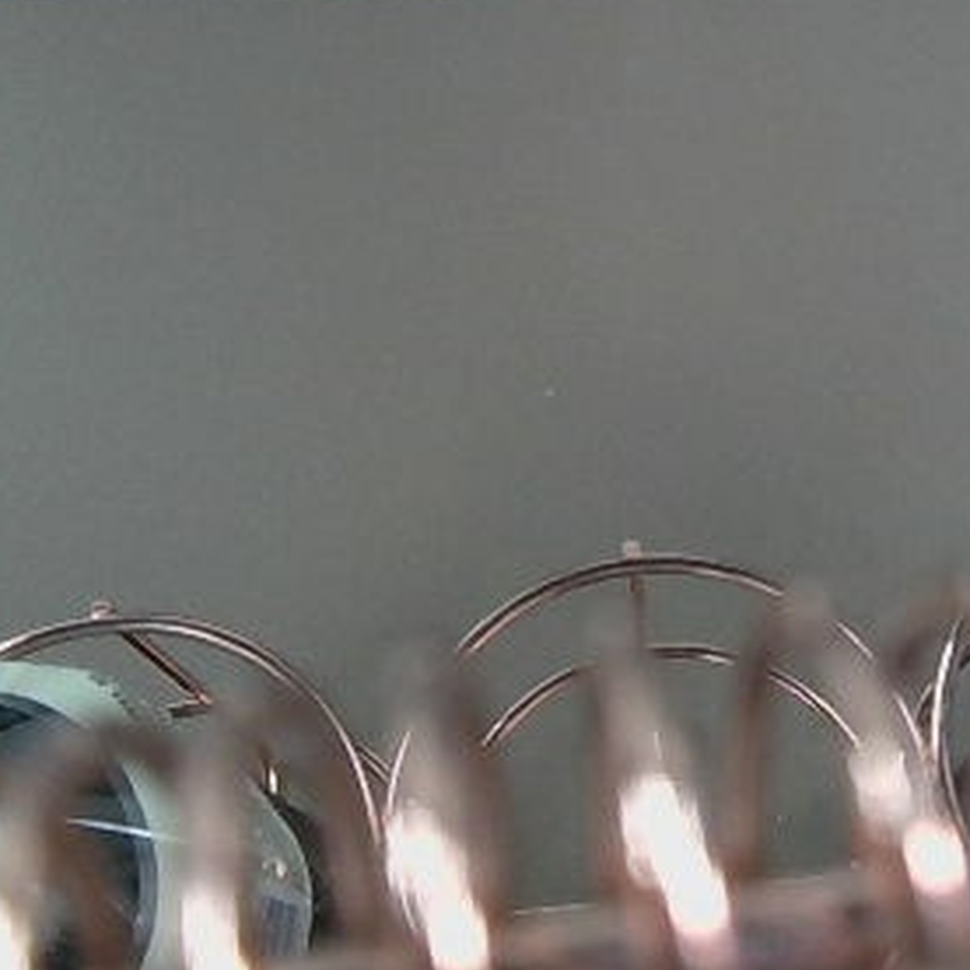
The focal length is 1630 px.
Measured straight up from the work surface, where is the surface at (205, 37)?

Its height is 0.0 cm.

